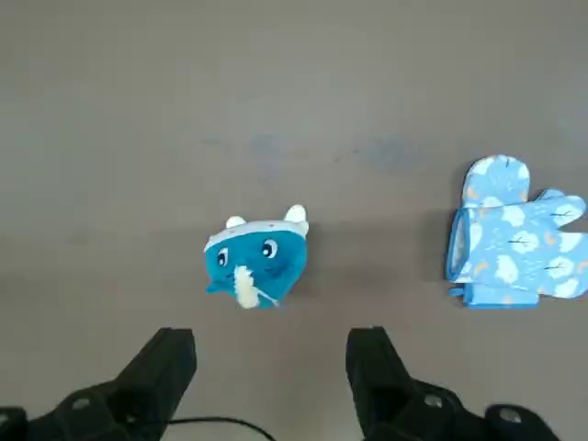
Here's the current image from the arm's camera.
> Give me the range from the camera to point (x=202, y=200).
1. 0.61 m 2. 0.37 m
1.
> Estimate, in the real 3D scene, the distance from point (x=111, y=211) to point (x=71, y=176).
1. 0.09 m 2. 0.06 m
1.
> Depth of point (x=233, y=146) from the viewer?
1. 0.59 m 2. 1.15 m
1.
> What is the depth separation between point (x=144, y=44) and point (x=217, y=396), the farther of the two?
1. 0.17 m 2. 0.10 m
2.
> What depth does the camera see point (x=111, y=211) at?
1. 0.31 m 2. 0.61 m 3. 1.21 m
2.
